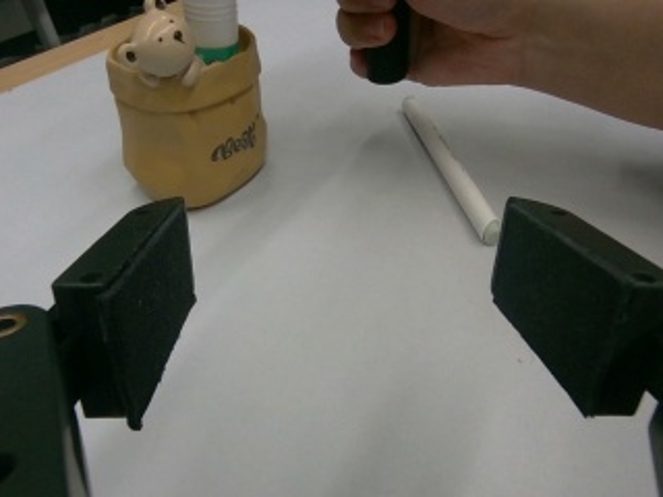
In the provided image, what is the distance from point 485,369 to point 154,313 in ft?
0.484

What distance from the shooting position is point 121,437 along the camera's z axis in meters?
0.165

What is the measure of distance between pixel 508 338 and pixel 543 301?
115mm

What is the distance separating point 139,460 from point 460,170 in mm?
219

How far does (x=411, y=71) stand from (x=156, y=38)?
150 millimetres

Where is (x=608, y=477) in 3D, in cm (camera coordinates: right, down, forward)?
(9.7, 8.0, 16.1)

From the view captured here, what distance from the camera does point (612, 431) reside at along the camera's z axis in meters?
0.172

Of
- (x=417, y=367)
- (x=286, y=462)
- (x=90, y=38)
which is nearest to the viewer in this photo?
(x=286, y=462)

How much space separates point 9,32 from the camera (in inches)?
56.77

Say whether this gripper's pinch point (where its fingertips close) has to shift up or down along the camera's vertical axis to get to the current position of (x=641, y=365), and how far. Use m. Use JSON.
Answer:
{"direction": "down", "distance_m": 0.018}

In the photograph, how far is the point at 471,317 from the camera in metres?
0.208

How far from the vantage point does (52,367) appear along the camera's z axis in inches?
2.36

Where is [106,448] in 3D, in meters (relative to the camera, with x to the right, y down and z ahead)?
(-0.083, 0.074, 0.162)

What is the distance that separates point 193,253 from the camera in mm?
233

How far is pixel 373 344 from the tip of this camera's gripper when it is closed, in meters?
0.095

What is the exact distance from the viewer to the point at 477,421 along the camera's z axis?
0.174m

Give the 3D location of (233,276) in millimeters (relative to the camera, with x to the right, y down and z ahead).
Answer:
(-49, 14, 222)

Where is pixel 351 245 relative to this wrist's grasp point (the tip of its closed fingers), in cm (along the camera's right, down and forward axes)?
(0.5, -0.4, 12.7)

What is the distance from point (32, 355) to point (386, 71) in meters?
0.246

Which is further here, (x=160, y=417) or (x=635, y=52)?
(x=635, y=52)

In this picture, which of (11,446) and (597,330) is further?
(597,330)

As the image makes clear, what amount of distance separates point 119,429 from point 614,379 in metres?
0.163

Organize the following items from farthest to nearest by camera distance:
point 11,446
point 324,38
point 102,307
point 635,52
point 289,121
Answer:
point 324,38, point 289,121, point 635,52, point 102,307, point 11,446

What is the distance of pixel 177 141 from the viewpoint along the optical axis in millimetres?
225

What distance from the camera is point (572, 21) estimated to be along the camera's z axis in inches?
8.95

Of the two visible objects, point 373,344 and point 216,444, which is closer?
point 216,444

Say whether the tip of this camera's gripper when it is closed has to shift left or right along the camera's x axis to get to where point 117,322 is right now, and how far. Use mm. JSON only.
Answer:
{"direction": "left", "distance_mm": 40}
